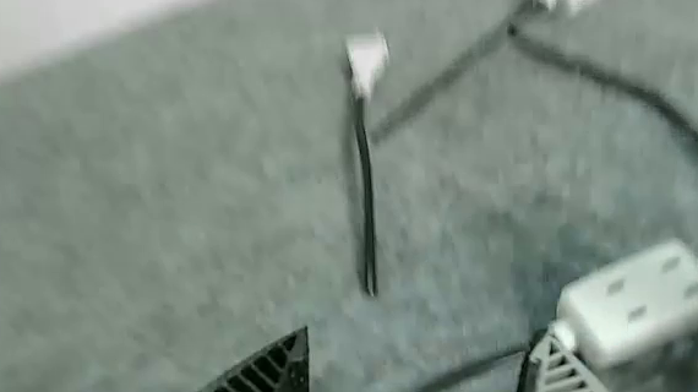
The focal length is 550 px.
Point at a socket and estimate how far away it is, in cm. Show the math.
Pixel: (645, 303)
Edge pixels: (618, 260), (660, 346)
Span in pixels = sqrt((660 - 618)^2 + (346 - 260)^2) = 96 px
Physical span: about 3.3 cm
Distance from the camera = focal length * physical span / span in pixels = 550 * 3.3 / 96 = 18.9 cm
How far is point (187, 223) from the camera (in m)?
0.291
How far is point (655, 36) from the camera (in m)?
0.286
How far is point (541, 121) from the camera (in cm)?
27.3
